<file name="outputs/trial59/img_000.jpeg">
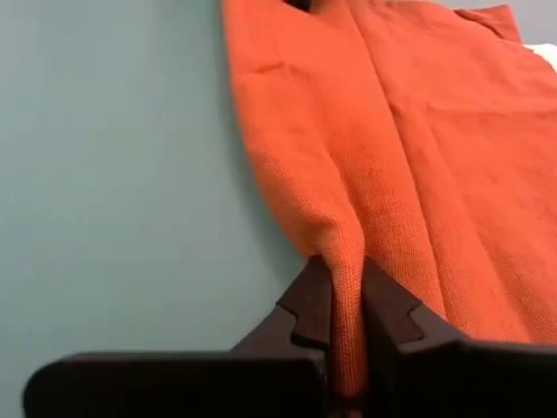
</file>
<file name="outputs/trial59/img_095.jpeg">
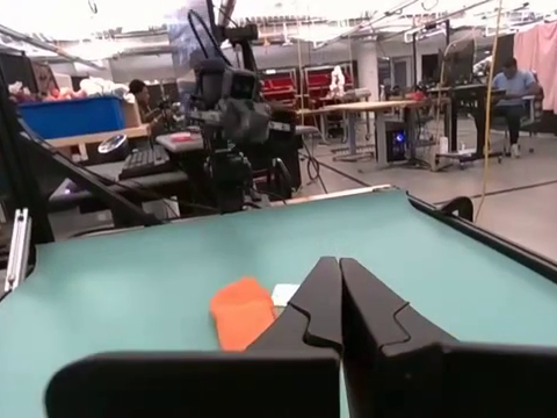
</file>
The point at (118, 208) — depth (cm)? Approx. 82.6 centimetres.
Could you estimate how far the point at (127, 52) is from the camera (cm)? Approx. 457.8 centimetres.
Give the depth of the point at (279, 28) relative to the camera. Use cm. Approx. 481.9 centimetres.
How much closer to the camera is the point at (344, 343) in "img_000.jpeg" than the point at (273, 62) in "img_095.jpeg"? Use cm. 490.0 centimetres.
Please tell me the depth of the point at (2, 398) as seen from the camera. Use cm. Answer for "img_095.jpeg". Approx. 38.6 centimetres.
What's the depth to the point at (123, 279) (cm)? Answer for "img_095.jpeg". Approx. 61.1 centimetres.
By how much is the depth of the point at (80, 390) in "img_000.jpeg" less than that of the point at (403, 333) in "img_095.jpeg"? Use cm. 2.6 centimetres.
